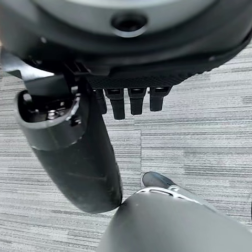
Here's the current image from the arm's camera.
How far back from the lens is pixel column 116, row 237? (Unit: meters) 0.100 m
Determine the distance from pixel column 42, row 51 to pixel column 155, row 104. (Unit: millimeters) 108 mm
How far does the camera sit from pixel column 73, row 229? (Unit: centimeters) 53.5 cm
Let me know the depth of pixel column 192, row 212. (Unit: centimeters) 12.0 cm
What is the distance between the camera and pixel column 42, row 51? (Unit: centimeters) 4.7 cm
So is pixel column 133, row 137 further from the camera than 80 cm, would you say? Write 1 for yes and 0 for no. 0
